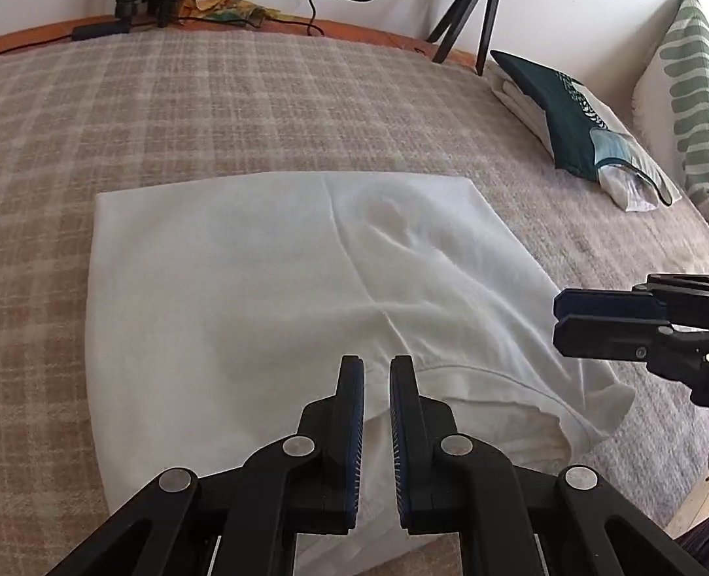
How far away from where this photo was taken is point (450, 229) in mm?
218

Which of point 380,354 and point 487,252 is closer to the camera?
point 380,354

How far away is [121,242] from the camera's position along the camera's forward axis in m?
0.164

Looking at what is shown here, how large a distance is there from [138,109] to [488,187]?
287 millimetres

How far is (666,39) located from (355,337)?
980 mm

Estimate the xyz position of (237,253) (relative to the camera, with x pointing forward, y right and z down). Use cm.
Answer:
(17.9, -5.4, -1.5)

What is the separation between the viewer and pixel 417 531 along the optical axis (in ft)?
0.230

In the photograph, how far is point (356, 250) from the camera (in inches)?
7.70

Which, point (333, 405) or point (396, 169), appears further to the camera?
point (396, 169)

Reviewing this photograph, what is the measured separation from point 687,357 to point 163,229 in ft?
0.754

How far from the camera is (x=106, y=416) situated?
121 mm

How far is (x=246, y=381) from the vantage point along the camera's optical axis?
5.96 inches

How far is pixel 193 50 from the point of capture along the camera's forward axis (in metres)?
0.315

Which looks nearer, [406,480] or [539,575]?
[539,575]

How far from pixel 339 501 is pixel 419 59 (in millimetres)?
508

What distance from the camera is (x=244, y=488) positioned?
0.069 meters

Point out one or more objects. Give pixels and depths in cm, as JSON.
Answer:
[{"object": "white folded garment", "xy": [286, 287], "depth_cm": 17.6}, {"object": "leaf-patterned pillow", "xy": [697, 90], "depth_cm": 55.7}]

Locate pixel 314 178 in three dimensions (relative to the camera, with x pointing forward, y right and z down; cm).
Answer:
(21.4, -2.2, -6.0)
